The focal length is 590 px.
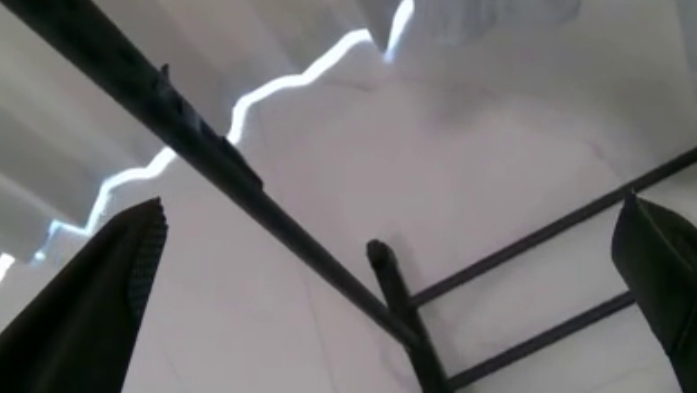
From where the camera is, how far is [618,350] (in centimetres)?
73.7

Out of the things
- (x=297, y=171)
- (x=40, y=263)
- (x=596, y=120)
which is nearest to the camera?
(x=596, y=120)

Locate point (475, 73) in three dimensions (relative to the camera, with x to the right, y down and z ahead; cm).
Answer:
(22.7, -21.9, 106.4)

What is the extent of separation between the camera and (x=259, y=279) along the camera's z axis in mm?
1035

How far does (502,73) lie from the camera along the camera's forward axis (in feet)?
3.412

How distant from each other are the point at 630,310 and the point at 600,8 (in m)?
0.545

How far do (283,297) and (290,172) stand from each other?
25.7 cm

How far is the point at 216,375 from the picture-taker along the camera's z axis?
970 mm

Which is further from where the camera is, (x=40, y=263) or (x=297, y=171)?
(x=40, y=263)

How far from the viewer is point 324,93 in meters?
1.191

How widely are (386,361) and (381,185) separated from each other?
314mm

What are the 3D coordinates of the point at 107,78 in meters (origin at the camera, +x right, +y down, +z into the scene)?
(-0.158, -0.077, 0.385)

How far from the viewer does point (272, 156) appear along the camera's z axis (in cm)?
116.8

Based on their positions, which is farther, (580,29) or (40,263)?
(40,263)

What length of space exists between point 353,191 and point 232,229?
25.5 centimetres

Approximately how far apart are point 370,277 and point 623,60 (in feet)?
1.761

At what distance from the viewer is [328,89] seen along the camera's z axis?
1195 millimetres

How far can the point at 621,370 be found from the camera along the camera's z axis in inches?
28.45

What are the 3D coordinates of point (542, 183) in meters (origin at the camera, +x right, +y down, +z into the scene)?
(0.298, -0.018, 0.903)

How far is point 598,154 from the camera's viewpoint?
35.10 inches

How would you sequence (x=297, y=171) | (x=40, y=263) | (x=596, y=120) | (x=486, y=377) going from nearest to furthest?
(x=486, y=377)
(x=596, y=120)
(x=297, y=171)
(x=40, y=263)

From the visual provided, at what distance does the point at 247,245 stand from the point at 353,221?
216 millimetres
